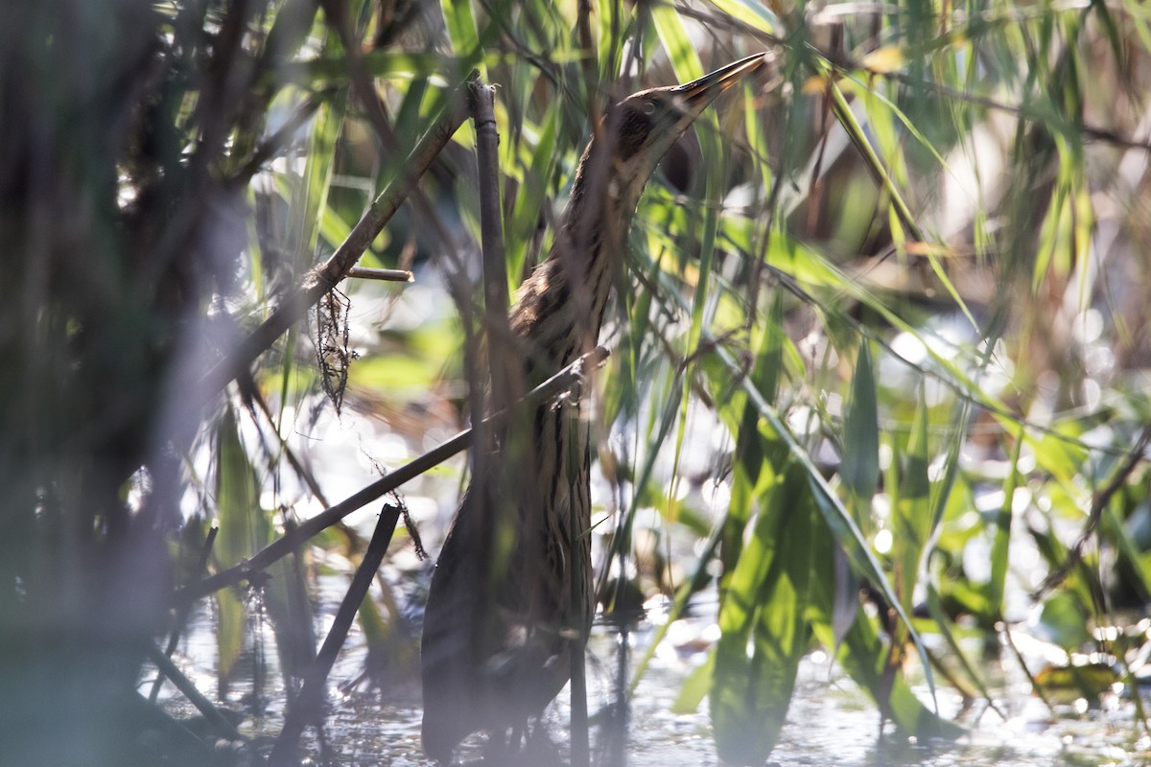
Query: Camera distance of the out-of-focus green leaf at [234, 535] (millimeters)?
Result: It's about 1026mm away.
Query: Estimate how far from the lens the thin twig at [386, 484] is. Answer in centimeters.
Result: Estimated at 92.8cm.
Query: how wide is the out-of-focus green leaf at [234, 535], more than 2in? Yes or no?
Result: no
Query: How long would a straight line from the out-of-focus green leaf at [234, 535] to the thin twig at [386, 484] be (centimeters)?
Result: My estimate is 13.7cm.
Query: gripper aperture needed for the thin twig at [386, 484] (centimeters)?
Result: Close to 0.7cm.
